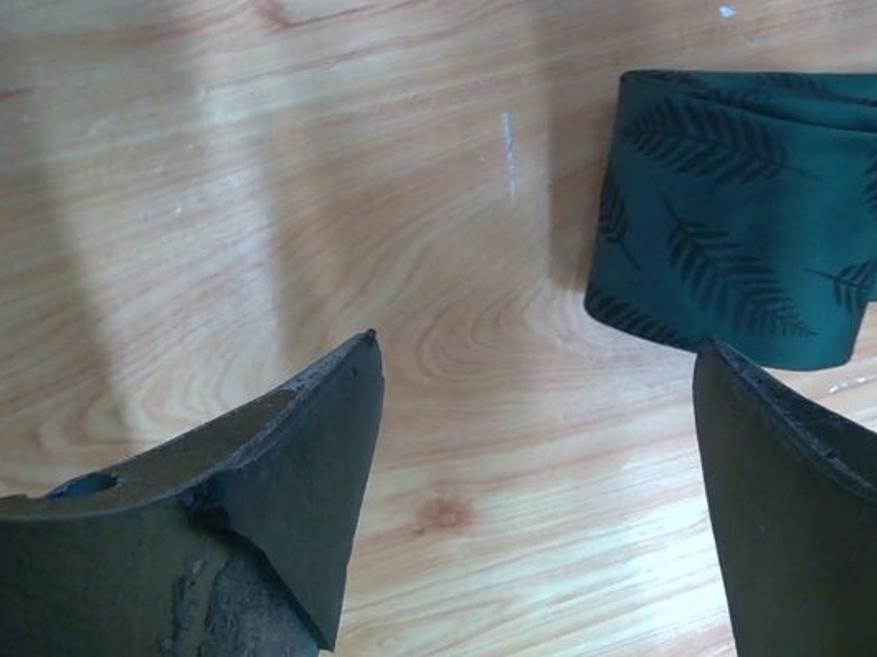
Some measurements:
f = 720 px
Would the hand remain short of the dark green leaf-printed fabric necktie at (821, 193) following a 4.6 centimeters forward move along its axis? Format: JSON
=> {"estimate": false}
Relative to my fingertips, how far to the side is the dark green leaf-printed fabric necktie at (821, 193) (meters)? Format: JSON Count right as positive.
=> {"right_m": 0.060}
